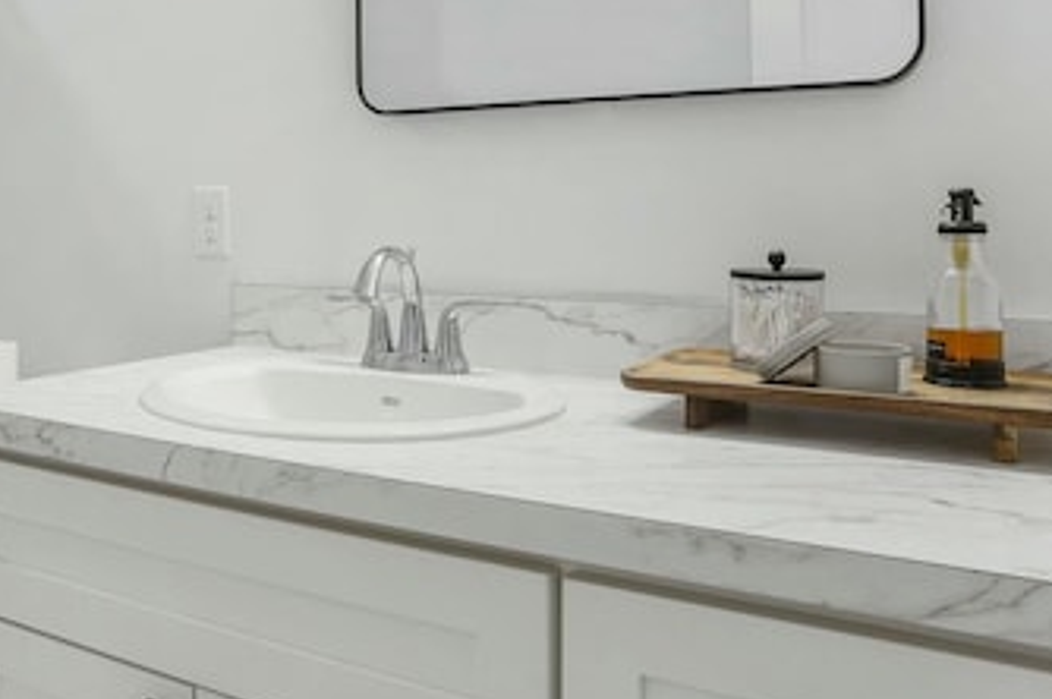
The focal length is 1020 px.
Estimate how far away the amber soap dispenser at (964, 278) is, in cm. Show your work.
Edges: (965, 187), (965, 388)
True size ≈ 19.6 cm
Size in the image = 388 - 187 = 201 px
Distance from the camera = focal length × true size / size in the image = 1020 × 19.6 / 201 = 99.5 cm
